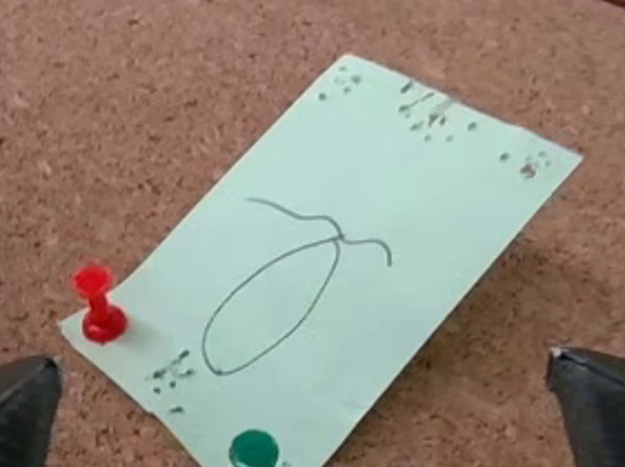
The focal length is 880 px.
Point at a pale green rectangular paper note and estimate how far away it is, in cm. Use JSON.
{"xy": [299, 290], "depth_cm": 14.3}
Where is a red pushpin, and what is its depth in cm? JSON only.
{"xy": [105, 323], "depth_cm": 14.7}
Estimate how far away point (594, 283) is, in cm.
15.6
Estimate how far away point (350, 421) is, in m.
0.132
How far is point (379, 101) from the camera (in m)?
0.156
